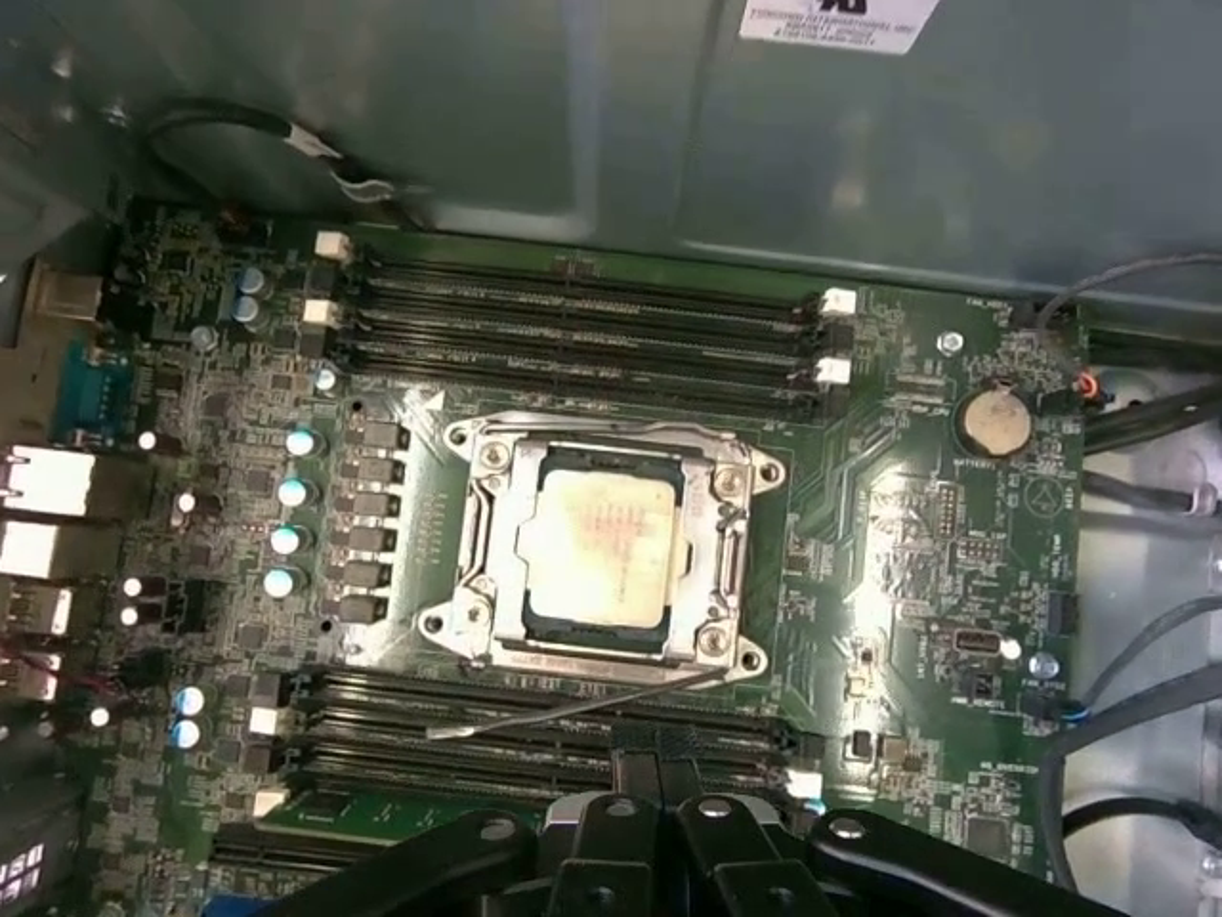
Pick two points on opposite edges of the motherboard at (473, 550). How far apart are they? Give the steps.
Real size ≈ 29.4 cm
Edges: (118, 560), (1076, 535)
Size in pixels = sqrt((1076 - 118)^2 + (560 - 535)^2) = 958 px
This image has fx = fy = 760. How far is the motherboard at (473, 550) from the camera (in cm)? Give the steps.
Depth = focal length * real size / size in pixels = 760 * 29.4 / 958 = 23.3 cm
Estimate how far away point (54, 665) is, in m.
0.210
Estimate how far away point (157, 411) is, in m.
0.232
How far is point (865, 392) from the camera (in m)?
0.235
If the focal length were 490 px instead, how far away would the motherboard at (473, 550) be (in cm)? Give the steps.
Depth = focal length * real size / size in pixels = 490 * 29.4 / 958 = 15.0 cm
